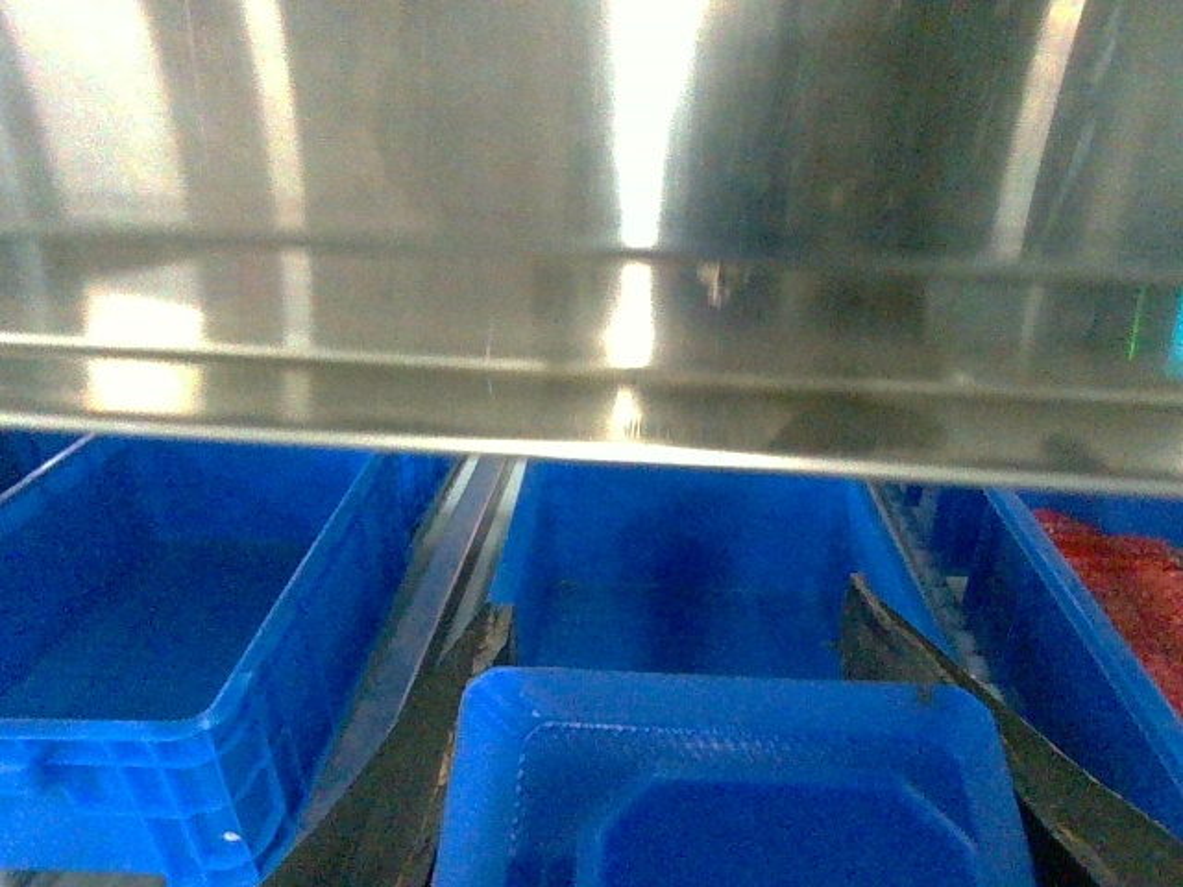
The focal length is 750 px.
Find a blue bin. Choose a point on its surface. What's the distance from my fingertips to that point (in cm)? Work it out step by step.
Where the fingertips would meet: at (673, 628), depth ≈ 10.0 cm
Blue bin: at (597, 777), depth ≈ 6.0 cm
Ahead = object depth − fingertip depth = 6.0 − 10.0 = -4.0 cm
Right of the fingertips ≈ -1.0 cm
Down from the fingertips ≈ 0.3 cm
Straight-line distance = √(ahead² + right² + down²) = √((-4.0)² + (-1.0)² + 0.3²) = 4.1 cm
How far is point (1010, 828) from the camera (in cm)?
6.1
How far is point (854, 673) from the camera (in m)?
0.075
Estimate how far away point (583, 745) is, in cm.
6.1
